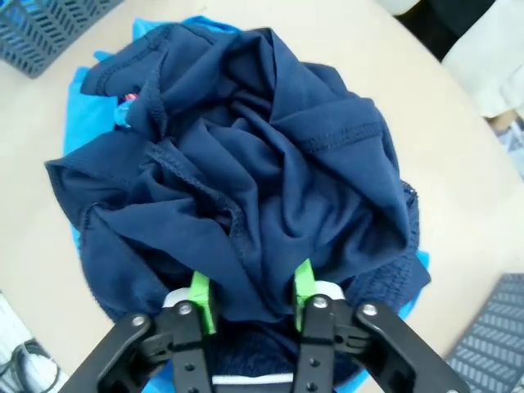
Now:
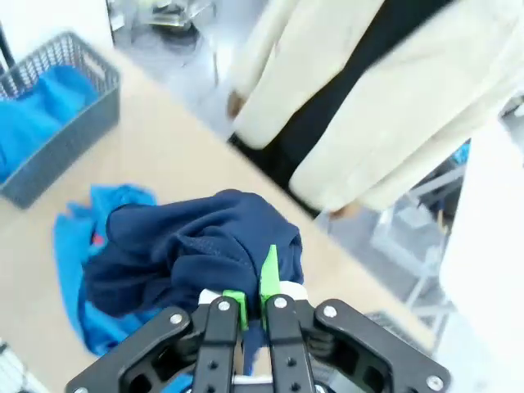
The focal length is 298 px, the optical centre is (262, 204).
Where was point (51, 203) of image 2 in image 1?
[75, 60]
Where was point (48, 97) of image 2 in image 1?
out of view
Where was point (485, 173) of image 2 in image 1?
out of view
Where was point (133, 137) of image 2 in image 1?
out of view
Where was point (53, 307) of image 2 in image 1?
[59, 224]
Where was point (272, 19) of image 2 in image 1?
out of view
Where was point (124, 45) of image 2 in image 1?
out of view
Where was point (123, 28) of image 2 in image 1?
out of view
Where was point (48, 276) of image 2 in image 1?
hidden
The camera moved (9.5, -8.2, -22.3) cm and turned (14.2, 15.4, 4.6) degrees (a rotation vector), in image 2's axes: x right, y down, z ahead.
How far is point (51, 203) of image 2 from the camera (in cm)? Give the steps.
Match in image 1: (75, 60)
Lens distortion: too large to triangulate
Estimated depth ~ 45.5 cm
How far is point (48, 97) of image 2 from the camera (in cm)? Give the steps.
Match in image 1: out of view, so can't triangulate
Estimated depth ~ 41.7 cm
